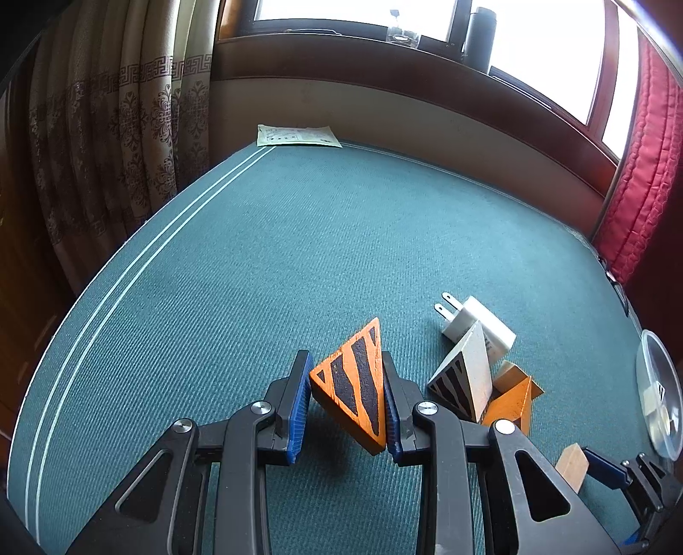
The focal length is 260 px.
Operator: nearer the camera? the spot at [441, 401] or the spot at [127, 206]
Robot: the spot at [441, 401]
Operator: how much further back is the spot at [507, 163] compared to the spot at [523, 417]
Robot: approximately 358 millimetres
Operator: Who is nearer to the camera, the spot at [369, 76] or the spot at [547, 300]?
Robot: the spot at [547, 300]
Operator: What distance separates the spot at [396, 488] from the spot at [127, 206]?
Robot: approximately 767 millimetres
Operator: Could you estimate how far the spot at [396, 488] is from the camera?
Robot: approximately 99 millimetres
